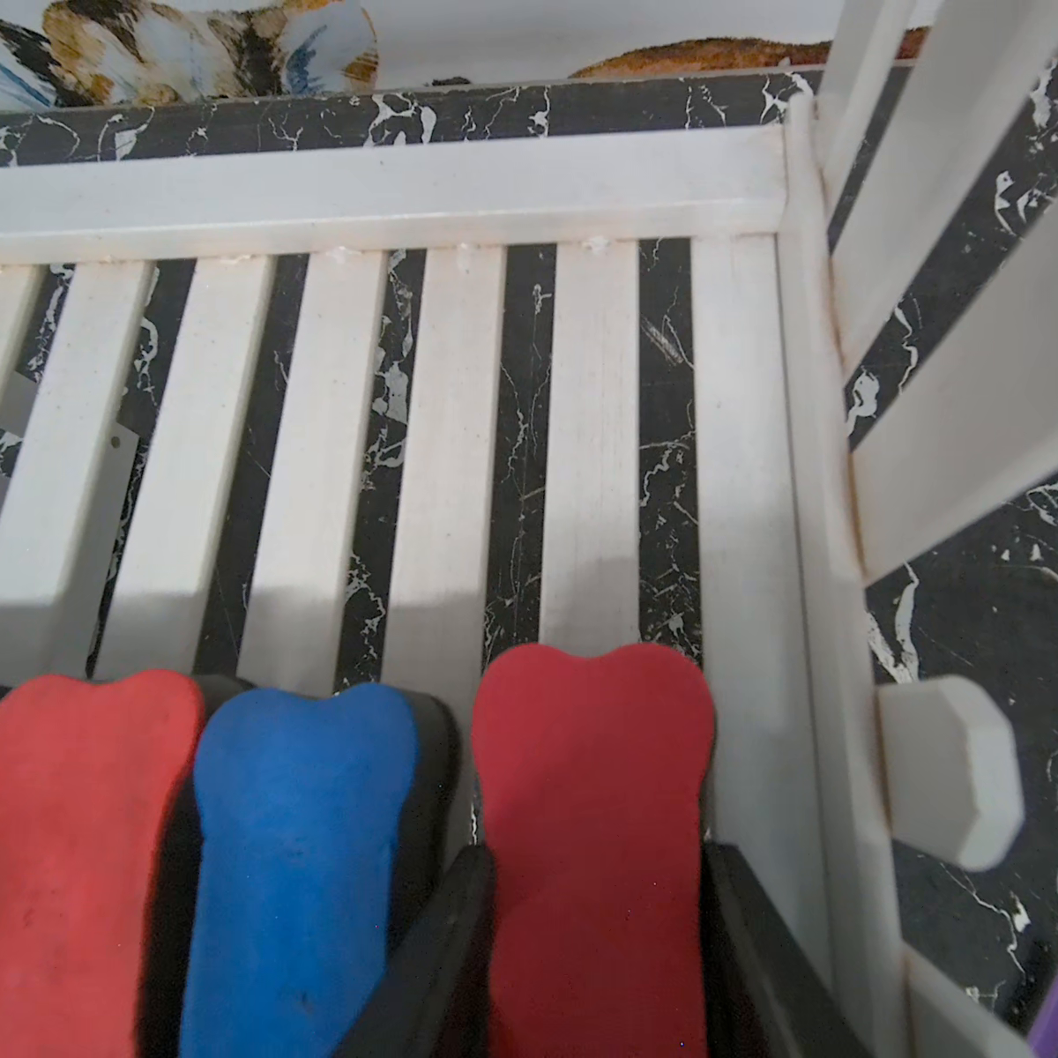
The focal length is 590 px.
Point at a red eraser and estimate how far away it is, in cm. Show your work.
Pixel: (595, 817)
Endpoints: (492, 852), (700, 849)
Span in pixels = √((700 - 492)² + (852 - 849)²) = 208 px
Real span ≈ 3.0 cm
Depth = focal length · real span / span in pixels = 590 · 3.0 / 208 = 8.5 cm
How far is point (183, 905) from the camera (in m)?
0.092
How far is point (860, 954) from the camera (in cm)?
9.2
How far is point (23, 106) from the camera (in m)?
0.388
